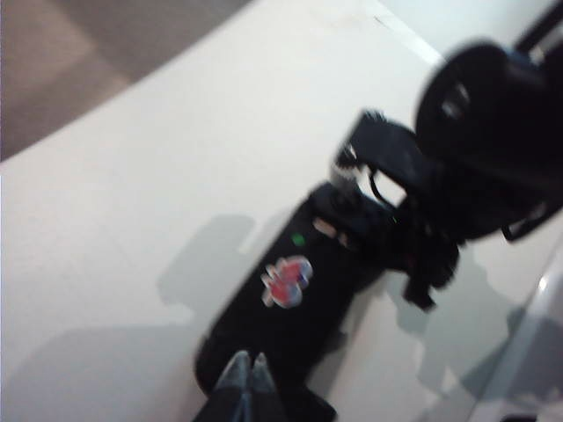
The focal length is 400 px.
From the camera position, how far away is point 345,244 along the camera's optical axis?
0.344 m

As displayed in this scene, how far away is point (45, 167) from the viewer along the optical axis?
35.0cm

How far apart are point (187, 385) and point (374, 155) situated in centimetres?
22.2

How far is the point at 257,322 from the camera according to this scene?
29.7 centimetres

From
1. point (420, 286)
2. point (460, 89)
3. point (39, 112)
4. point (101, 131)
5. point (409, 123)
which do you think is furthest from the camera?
point (39, 112)

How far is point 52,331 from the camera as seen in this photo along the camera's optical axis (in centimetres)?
30.0

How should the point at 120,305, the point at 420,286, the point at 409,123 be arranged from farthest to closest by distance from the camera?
the point at 409,123 → the point at 120,305 → the point at 420,286

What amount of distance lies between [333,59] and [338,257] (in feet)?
0.893

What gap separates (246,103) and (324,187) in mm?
139

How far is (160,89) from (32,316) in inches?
9.48

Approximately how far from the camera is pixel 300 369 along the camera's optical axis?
0.290 m

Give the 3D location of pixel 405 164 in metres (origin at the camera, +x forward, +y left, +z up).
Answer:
(0.284, -0.082, 0.034)

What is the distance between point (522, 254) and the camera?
0.435 meters

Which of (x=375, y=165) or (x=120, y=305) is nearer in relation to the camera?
(x=375, y=165)

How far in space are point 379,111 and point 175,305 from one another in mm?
315

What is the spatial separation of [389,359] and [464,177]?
0.584 feet

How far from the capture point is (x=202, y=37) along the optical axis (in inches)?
56.31

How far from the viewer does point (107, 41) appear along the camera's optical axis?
1.324 m

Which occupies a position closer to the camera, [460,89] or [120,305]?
[460,89]

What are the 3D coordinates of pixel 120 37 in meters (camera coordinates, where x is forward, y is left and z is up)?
(1.343, 0.565, 0.585)

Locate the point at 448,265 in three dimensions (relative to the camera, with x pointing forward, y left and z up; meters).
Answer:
(0.282, -0.112, -0.038)

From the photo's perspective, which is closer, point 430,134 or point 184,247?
point 430,134

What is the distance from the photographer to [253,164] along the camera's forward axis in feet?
1.317
